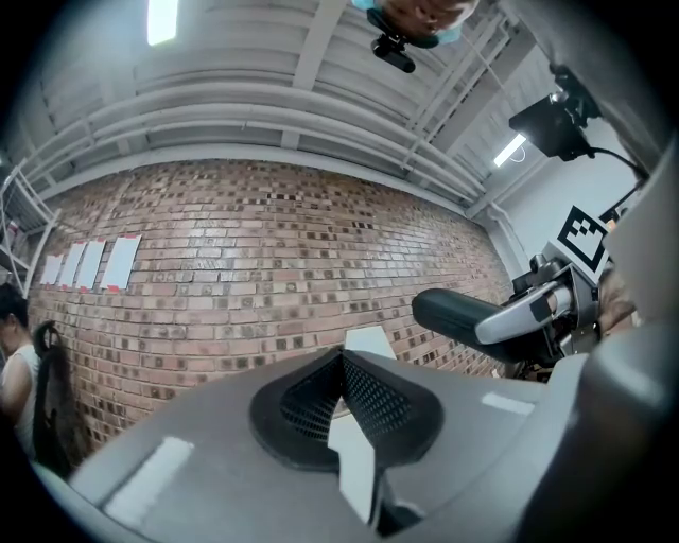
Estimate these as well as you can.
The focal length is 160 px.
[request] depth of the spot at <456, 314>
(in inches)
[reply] 5.9 inches or so.
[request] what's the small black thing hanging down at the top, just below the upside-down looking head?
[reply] It looks like a small black camera.
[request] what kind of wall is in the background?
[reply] a brick wall
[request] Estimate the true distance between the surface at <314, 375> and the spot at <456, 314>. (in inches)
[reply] Roughly 6.4 inches.
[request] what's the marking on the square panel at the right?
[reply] a black and white fiducial-style square marker
